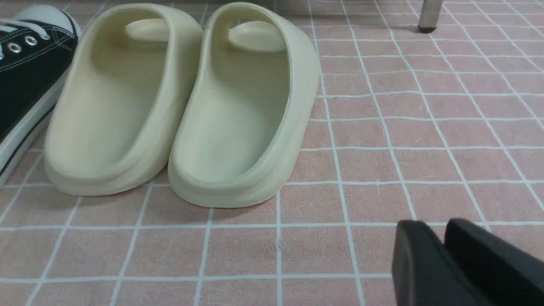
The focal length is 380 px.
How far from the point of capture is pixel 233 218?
0.280m

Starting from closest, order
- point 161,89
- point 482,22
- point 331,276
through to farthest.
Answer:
point 331,276
point 161,89
point 482,22

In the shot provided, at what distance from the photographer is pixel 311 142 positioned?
0.337 metres

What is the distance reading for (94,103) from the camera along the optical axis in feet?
1.140

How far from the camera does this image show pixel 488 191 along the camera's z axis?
298 millimetres

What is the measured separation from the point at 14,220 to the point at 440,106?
377 millimetres

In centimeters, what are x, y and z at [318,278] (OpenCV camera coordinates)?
(2.4, 7.5, 24.5)

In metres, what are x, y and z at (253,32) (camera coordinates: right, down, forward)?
(-0.027, -0.131, 0.395)

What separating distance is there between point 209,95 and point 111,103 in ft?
0.292

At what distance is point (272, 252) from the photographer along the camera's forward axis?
0.850 feet

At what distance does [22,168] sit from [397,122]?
0.330 m

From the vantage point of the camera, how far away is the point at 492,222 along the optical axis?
279mm

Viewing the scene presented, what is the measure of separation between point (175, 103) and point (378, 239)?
0.652ft

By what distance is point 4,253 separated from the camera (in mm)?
266

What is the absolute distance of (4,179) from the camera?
1.040 ft

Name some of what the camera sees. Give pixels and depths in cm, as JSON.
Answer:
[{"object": "cream slides", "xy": [237, 119], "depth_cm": 33.4}, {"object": "rack leg", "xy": [427, 17], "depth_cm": 48.4}]

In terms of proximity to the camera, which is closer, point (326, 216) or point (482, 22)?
point (326, 216)

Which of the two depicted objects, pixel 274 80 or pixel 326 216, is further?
pixel 274 80
